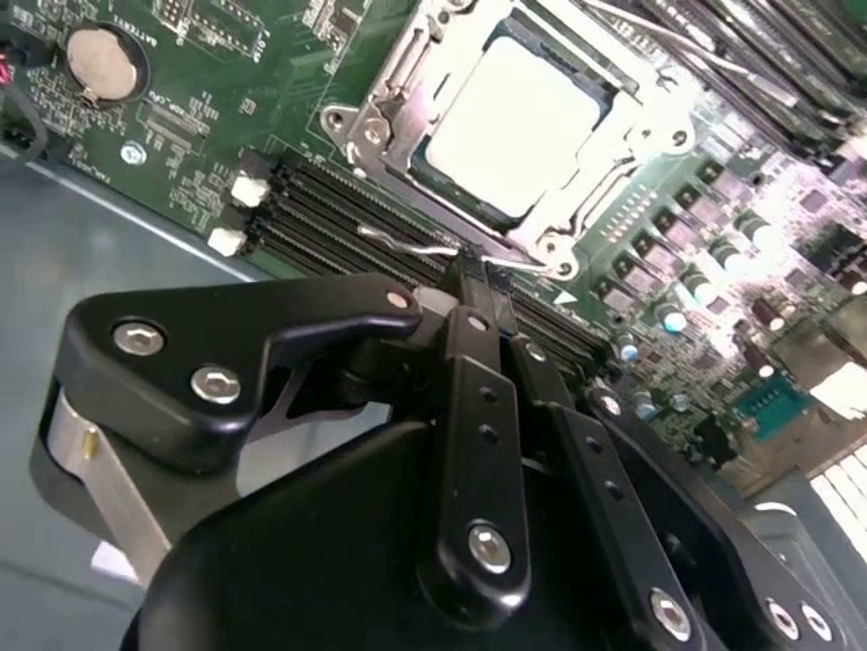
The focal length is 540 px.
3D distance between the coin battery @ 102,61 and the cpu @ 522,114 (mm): 126
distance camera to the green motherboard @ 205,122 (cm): 17
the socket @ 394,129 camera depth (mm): 165
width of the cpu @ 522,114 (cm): 4
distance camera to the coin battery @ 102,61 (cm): 16
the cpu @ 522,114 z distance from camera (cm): 16
